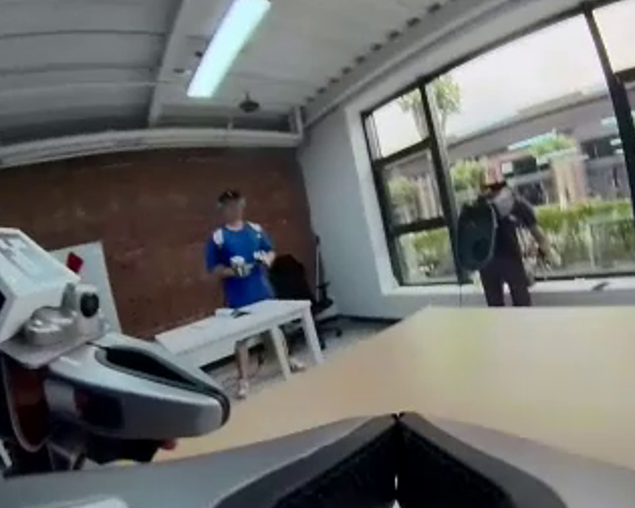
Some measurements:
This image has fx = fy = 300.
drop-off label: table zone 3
What's the spatial distance between pixel (490,295) and the brick wall at (152,240)? (Unit: centimetres) Return JSON. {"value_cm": 312}
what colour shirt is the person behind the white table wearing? The shirt is blue.
Quick one: pixel (428,257) nearer the lens than pixel (325,224)? Return JSON. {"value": true}
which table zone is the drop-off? Zone 3
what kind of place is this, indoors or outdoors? Indoors, a room with large windows
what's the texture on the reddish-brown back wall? It has a brick texture.
